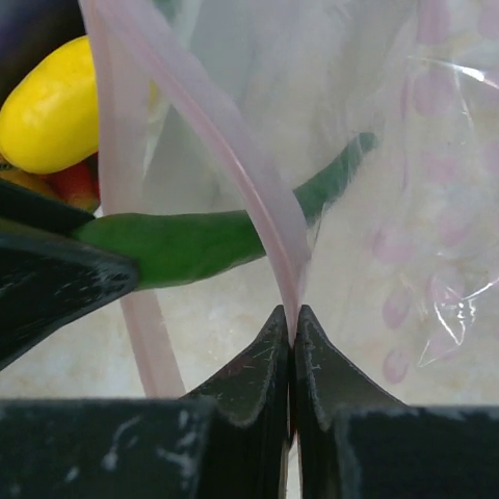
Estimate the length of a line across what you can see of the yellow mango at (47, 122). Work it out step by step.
Actual size ≈ 6.2 cm
Endpoints: (41, 62), (52, 172)
Apparent size = √((52 − 41)² + (172 − 62)²) = 111 px
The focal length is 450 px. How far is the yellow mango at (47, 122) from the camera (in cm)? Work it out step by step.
Depth = focal length × actual size ÷ apparent size = 450 × 6.2 ÷ 111 = 25.1 cm
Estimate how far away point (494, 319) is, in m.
0.323
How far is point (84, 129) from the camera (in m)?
0.258
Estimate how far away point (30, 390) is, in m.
0.447
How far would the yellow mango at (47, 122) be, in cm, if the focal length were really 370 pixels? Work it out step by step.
Depth = focal length × actual size ÷ apparent size = 370 × 6.2 ÷ 111 = 20.7 cm
